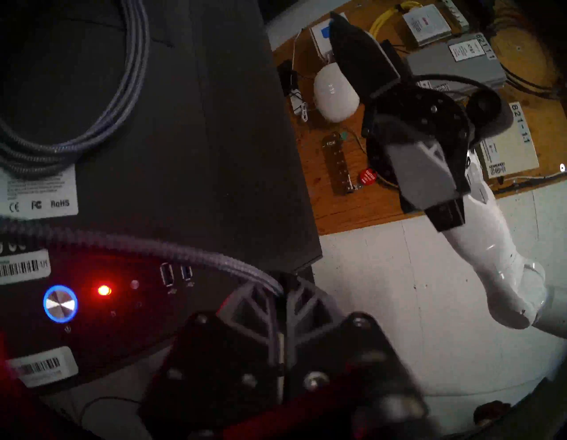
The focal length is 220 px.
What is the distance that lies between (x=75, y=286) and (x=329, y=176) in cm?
113.4

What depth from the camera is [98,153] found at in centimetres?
10.9

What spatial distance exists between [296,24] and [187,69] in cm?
148.7

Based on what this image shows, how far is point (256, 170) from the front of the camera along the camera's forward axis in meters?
0.223

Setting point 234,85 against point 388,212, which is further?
point 388,212

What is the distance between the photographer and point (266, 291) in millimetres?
100

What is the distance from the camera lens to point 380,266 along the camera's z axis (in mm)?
1072

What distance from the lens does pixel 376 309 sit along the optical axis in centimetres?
111.3

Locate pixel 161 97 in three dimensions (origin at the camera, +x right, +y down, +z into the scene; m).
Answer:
(-0.092, -0.091, 0.149)

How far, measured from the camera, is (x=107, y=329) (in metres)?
0.096

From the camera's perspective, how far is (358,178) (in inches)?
41.28

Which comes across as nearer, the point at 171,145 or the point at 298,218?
the point at 171,145

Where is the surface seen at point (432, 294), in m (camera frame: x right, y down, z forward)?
(0.717, 0.364, 0.937)

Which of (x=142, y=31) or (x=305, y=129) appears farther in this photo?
(x=305, y=129)

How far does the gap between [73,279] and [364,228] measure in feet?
3.753

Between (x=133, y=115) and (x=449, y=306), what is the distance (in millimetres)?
1266

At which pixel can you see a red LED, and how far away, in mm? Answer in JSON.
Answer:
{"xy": [104, 290], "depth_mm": 100}

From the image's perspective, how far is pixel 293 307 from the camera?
3.50 inches
